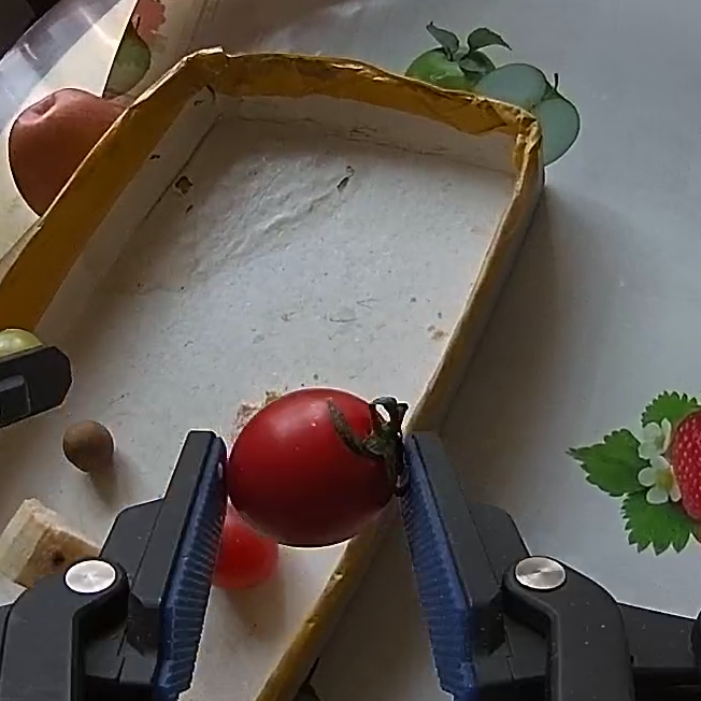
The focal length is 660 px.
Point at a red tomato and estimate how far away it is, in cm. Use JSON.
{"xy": [311, 467], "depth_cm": 11.1}
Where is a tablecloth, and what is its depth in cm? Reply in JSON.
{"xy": [667, 56], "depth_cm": 26.7}
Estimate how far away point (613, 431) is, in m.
0.212
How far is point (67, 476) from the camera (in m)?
0.267
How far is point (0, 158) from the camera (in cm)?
49.4
